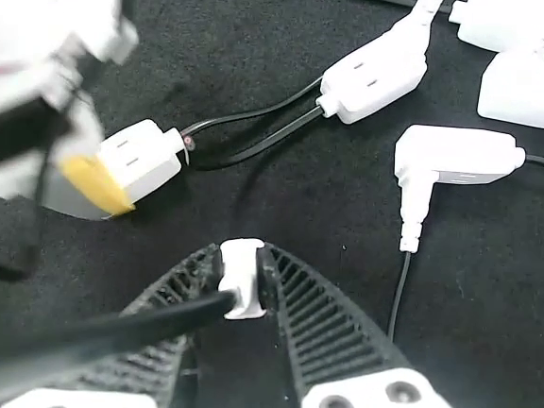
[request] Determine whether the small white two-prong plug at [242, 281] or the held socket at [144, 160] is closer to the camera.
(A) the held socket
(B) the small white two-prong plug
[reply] (B) the small white two-prong plug
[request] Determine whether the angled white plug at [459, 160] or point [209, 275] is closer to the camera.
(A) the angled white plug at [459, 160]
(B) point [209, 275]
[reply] (B) point [209, 275]
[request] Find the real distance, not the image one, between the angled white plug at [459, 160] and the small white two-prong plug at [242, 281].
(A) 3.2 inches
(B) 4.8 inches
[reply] (B) 4.8 inches
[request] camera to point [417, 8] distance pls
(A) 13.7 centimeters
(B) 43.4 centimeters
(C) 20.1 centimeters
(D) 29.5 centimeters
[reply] (C) 20.1 centimeters
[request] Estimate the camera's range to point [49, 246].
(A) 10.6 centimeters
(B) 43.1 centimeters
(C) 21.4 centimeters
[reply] (C) 21.4 centimeters
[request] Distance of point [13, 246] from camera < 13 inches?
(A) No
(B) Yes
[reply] (B) Yes
